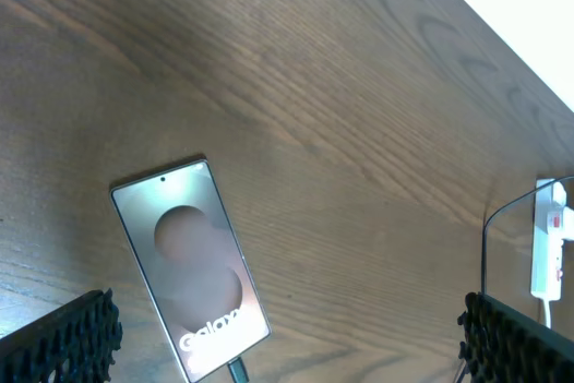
Question: how far forward along the gripper's axis is the phone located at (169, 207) relative to the finger tips
I need it in centimetres. A rough figure will do.
Answer: 17

Question: What's the horizontal offset of the phone from the tool tip in this view, in centimetres? A rough figure will do. Count right as positive.
Answer: -10

